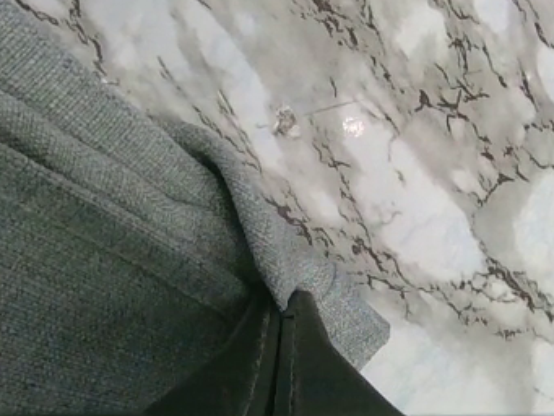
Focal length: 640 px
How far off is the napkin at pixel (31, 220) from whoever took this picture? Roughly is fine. 12 centimetres
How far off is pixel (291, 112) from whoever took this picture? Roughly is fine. 15 centimetres
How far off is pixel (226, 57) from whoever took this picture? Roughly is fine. 14 centimetres
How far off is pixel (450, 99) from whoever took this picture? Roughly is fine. 18 centimetres
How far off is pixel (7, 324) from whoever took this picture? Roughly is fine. 12 centimetres
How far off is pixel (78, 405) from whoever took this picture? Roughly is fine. 13 centimetres
